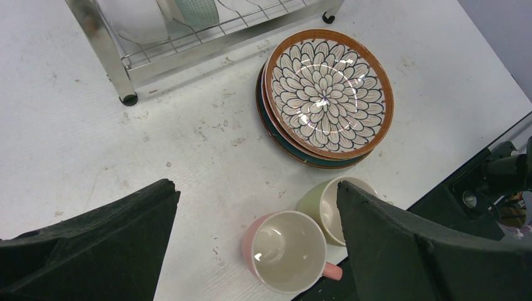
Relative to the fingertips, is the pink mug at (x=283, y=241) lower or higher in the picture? lower
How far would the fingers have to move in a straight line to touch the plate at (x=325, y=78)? 32.8 cm
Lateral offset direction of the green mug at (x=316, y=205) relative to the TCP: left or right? right
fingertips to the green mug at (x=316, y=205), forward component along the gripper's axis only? 6.9 cm
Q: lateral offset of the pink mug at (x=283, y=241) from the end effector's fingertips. right by 2.9 cm
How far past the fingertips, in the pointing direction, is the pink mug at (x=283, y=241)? 5.7 cm
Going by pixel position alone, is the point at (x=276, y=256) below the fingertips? yes
